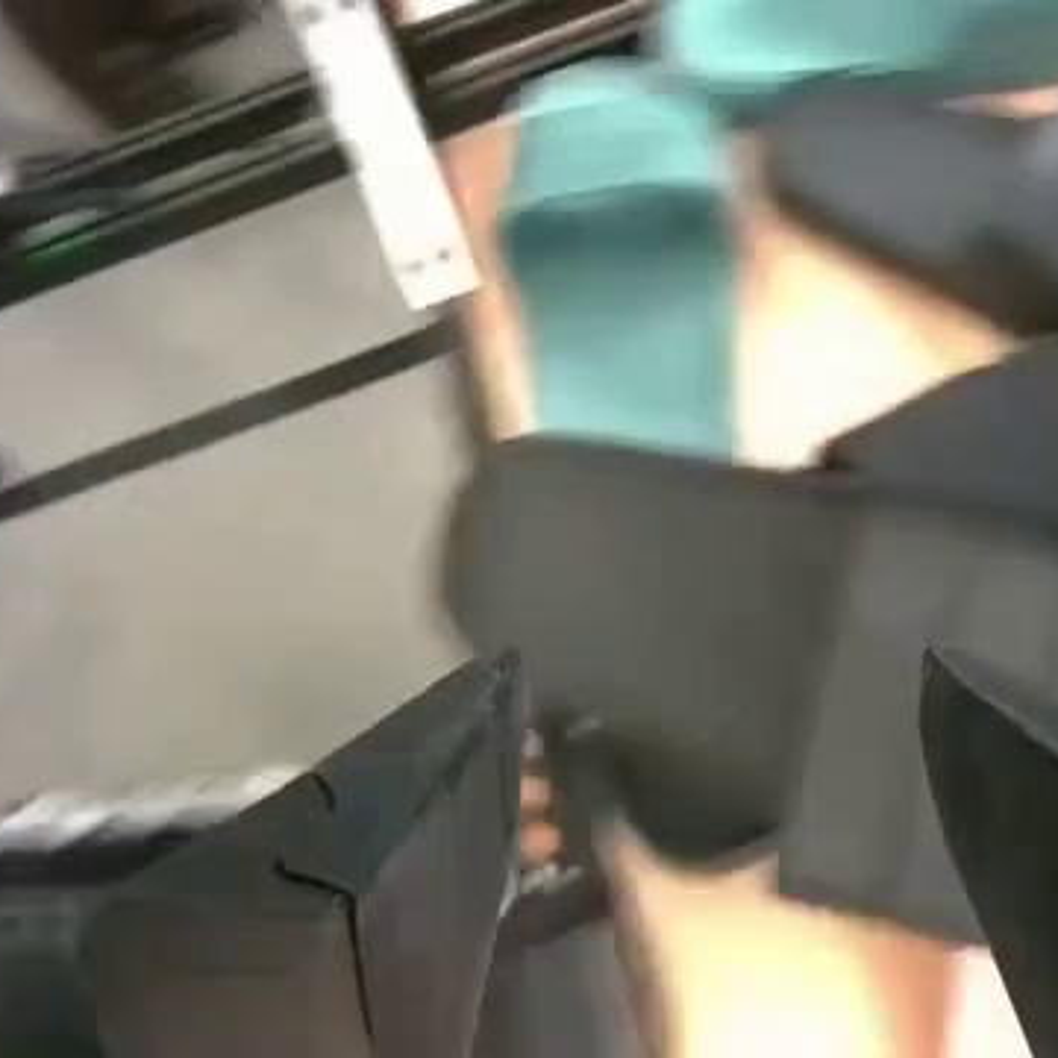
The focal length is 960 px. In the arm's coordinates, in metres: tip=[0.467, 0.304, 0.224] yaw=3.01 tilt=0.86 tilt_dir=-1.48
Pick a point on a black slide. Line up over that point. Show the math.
Black slide: at (724, 601)
Where the gripper would land: (845, 851)
Error right in the image ≈ -0.028 m
Error up in the image ≈ 0.070 m
Image right, in the arm's axes = (cos(yaw), sin(yaw)) = (cos(3.01), sin(3.01)) = (-0.991, 0.131)
Image up, in the arm's axes = (-sin(yaw), cos(yaw)) = (-0.131, -0.991)
Move = error right * image right + error up * image up = -0.028 * (-0.991, 0.131) + 0.070 * (-0.131, -0.991) = (0.019, -0.073) m
Goal = tip + move = (0.467, 0.304) + (0.019, -0.073) = (0.486, 0.231) m
Length of the move = sqrt(0.019^2 + (-0.073)^2) = 0.075 m
Lined up to begin with (within 0.02 m)? 0.075 >= 0.02, so no
